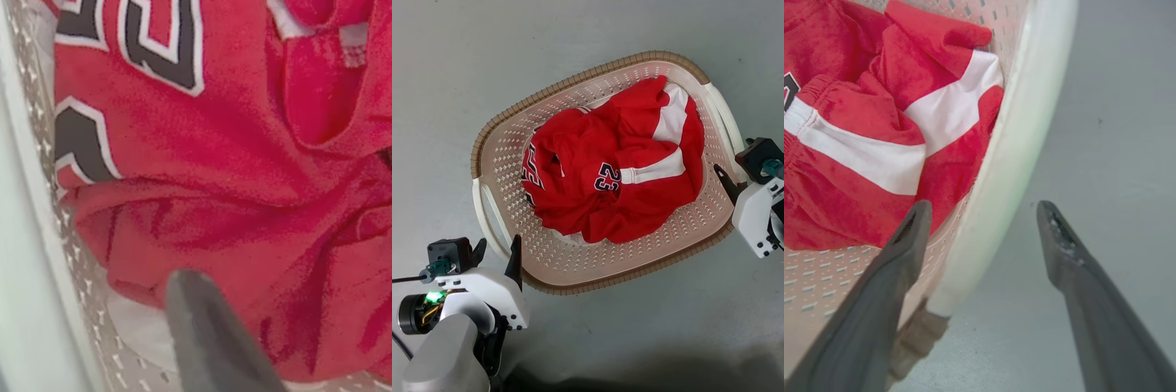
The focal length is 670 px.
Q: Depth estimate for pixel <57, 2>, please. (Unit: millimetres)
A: 212mm
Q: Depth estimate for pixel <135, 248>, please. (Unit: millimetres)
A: 222mm
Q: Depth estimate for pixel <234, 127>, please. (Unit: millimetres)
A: 204mm
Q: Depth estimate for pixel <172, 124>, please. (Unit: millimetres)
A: 205mm
